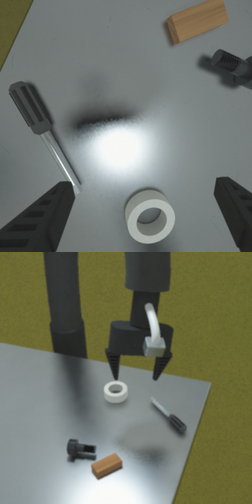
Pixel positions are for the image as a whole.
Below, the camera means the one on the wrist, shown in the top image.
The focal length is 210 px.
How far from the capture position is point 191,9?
0.598 ft

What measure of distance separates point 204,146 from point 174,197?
0.214 ft

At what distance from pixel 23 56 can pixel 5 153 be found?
0.089 meters

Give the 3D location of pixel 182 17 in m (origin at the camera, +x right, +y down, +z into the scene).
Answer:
(0.050, -0.097, 0.182)

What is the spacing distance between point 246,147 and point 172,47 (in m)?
0.142

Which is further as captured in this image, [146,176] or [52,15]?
[146,176]

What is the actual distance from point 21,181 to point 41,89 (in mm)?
89

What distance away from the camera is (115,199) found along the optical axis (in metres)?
0.219

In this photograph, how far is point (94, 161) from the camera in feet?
0.685

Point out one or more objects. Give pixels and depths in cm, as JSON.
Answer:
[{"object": "bolt", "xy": [243, 69], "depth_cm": 18.9}, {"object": "screwdriver", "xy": [41, 127], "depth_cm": 18.0}, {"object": "block", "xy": [197, 20], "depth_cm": 18.5}]

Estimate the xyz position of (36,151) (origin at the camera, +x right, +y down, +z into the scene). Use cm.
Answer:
(-8.4, 2.4, 19.9)

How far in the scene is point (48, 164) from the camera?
203 millimetres

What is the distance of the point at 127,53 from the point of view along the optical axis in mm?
194

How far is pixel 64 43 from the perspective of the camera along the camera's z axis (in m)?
0.186

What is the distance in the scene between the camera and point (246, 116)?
22.4cm

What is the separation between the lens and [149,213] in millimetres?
229
